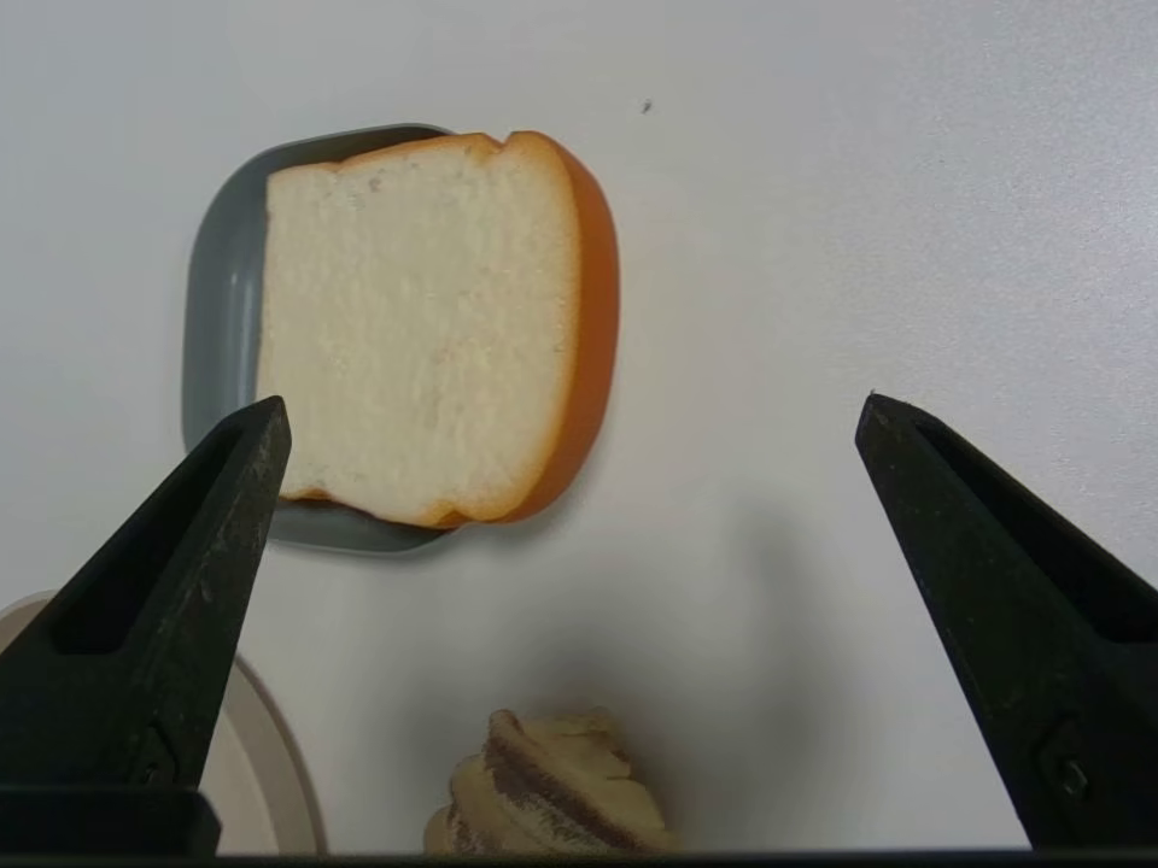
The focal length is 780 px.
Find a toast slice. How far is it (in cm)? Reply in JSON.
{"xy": [421, 318], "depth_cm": 21.6}
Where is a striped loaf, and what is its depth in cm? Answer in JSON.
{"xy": [548, 784], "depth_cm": 20.1}
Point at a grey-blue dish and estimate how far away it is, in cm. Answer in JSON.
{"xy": [222, 300], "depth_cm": 28.4}
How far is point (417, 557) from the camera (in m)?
0.26
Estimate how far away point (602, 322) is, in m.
0.19
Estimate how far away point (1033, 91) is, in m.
0.19
